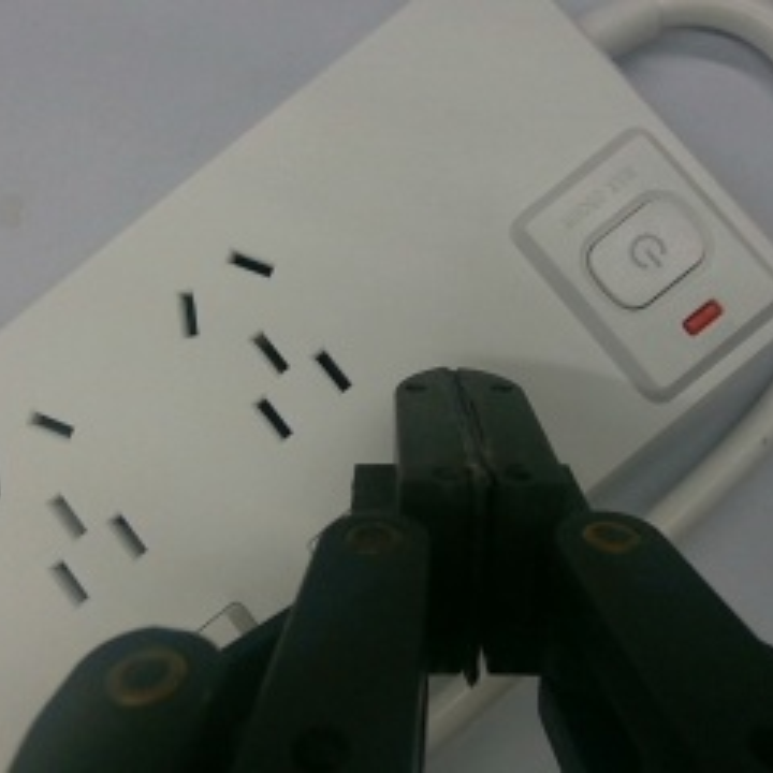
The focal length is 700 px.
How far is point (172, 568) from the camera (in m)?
0.117
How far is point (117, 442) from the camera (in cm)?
11.9
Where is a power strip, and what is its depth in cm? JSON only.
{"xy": [465, 217], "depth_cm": 11.8}
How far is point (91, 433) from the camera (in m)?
0.120
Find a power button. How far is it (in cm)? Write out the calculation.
Position in the image: (645, 252)
Edges: (604, 286), (690, 218)
Size in the image = √((690 - 604)² + (286 - 218)²) = 110 px
Physical size ≈ 1.8 cm
Depth = focal length · physical size / size in the image = 700 · 1.8 / 110 = 11.5 cm
